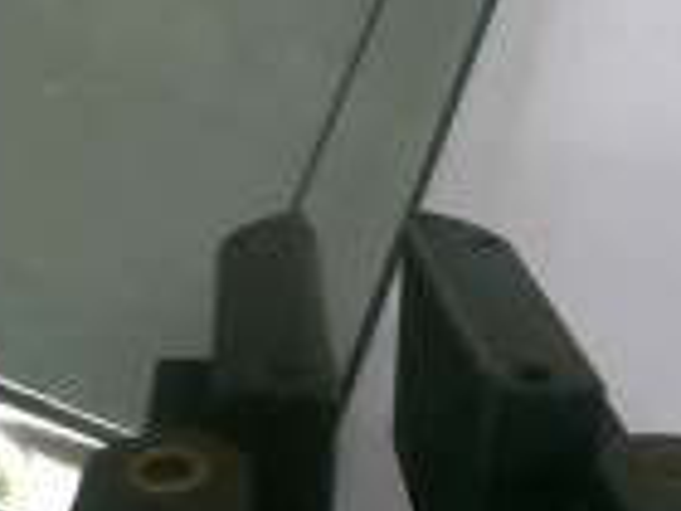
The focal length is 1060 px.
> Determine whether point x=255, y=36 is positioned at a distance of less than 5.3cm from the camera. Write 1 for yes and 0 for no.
0
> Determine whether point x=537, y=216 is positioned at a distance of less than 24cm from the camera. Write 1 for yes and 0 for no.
1
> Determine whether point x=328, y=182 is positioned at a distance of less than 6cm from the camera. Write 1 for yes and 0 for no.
0
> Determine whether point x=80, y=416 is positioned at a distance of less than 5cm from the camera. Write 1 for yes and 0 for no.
0
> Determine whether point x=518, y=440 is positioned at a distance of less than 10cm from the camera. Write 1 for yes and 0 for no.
1
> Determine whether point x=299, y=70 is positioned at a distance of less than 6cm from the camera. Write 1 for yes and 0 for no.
0
